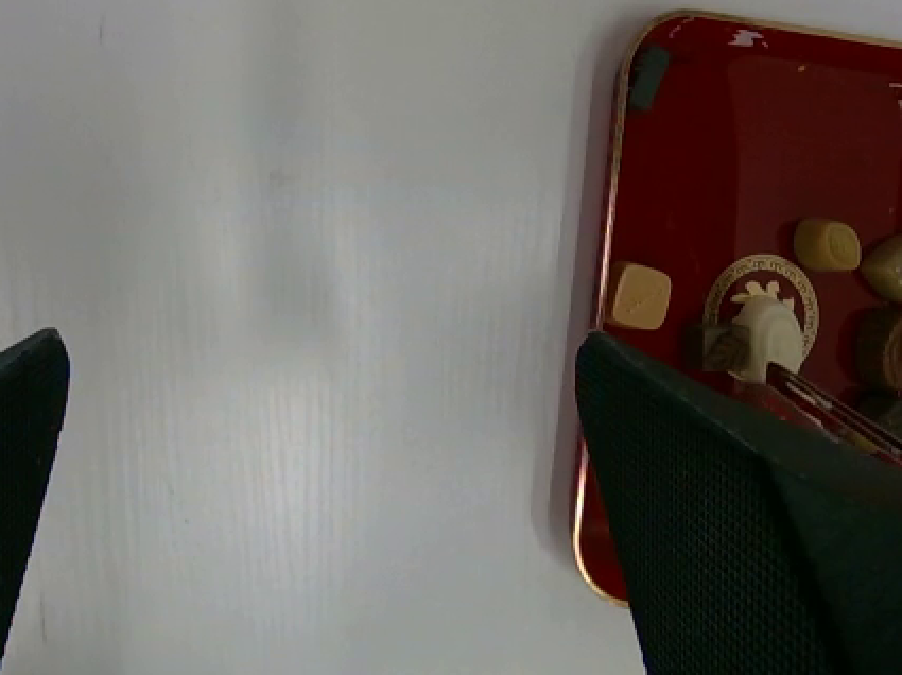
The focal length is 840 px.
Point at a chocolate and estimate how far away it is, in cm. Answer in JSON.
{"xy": [892, 340], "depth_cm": 34.9}
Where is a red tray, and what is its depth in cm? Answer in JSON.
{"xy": [777, 124], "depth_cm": 35.3}
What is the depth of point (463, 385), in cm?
33.4
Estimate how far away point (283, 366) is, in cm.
32.1
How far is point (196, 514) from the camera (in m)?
0.32
